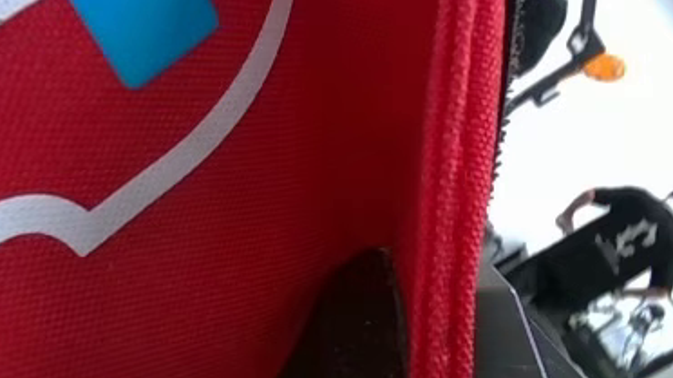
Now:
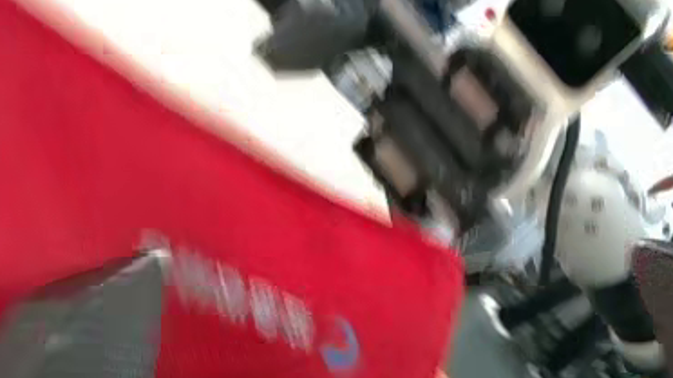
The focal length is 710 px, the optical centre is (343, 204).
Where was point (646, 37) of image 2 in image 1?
hidden
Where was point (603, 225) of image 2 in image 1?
hidden
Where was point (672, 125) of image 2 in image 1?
hidden
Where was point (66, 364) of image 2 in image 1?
on the gripper
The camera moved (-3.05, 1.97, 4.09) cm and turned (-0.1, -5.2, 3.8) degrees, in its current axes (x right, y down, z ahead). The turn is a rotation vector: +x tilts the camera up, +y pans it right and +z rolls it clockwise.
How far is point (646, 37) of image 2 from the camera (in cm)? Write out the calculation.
Match in image 1: hidden, so can't triangulate
Depth by eye ≈ 21.7 cm
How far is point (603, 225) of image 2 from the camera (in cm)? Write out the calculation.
Match in image 1: hidden, so can't triangulate
Depth by eye ≈ 31.9 cm
